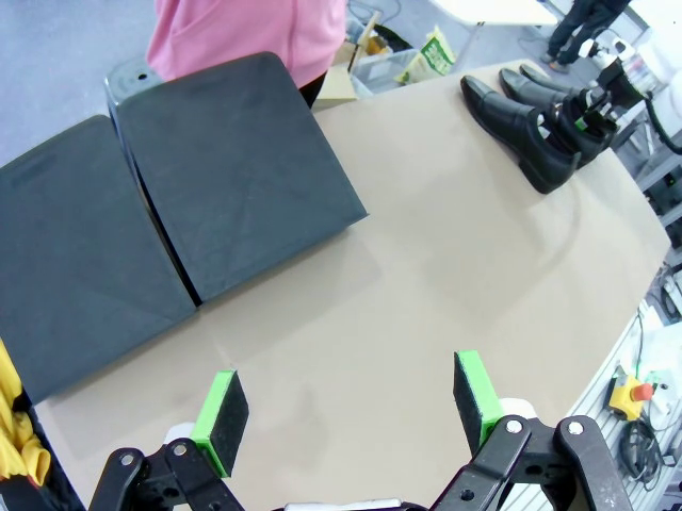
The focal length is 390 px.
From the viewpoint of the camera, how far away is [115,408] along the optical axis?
35.8cm

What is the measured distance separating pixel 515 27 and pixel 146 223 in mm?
3626

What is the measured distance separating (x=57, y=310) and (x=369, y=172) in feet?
1.453

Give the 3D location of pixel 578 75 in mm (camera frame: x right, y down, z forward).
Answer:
(2124, -1679, 2745)

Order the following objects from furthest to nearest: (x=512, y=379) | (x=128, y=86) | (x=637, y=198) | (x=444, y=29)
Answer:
(x=444, y=29), (x=128, y=86), (x=637, y=198), (x=512, y=379)

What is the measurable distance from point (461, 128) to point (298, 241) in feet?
1.335

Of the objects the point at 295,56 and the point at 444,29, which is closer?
the point at 295,56

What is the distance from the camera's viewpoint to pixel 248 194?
0.406 meters

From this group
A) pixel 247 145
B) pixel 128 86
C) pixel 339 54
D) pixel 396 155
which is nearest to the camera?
pixel 247 145

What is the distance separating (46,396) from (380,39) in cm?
207.4

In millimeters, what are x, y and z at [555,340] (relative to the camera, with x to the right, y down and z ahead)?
(328, 121, 525)

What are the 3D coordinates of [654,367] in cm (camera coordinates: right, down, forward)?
(71.4, 24.4, 65.3)

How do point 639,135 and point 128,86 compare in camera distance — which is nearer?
point 128,86

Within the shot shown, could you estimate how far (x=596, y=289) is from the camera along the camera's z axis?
586 mm

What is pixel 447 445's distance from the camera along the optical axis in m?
0.431

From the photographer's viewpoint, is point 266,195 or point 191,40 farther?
point 191,40

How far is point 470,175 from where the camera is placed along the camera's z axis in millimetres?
604

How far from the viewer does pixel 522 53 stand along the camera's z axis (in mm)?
2583

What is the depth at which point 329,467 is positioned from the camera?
39.2 centimetres

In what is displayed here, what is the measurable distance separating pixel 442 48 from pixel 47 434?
1.999 metres

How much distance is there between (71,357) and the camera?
30.8 cm

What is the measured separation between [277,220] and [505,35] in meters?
3.230

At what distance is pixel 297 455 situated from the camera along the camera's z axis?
1.280 ft
